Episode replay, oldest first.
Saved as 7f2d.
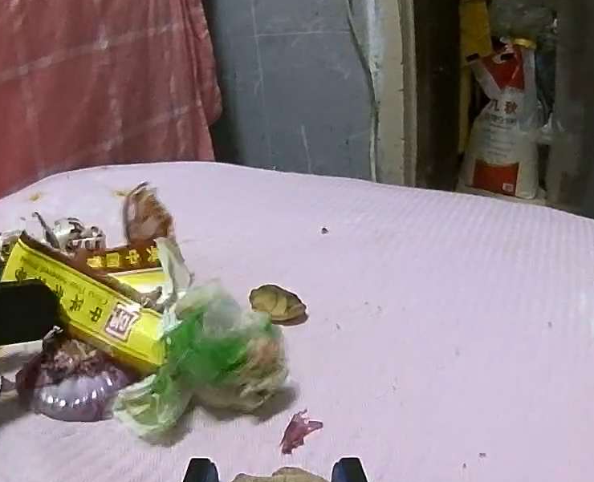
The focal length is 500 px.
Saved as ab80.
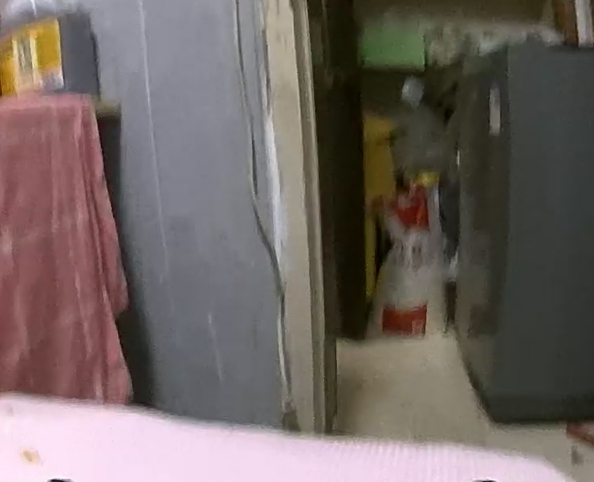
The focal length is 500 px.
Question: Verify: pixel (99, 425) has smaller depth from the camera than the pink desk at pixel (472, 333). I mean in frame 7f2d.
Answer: Yes.

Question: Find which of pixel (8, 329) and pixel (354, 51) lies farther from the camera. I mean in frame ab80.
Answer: Pixel (354, 51).

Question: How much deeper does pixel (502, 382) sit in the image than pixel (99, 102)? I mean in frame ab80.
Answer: About 40.3 centimetres.

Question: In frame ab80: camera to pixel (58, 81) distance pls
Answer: About 56.2 centimetres.

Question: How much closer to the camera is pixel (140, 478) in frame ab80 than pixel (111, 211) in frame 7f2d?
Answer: 4.6 centimetres.

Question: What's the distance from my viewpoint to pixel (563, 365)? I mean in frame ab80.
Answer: About 96.4 centimetres.

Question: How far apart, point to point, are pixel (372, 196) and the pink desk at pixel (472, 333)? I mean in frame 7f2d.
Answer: About 12.8 centimetres.

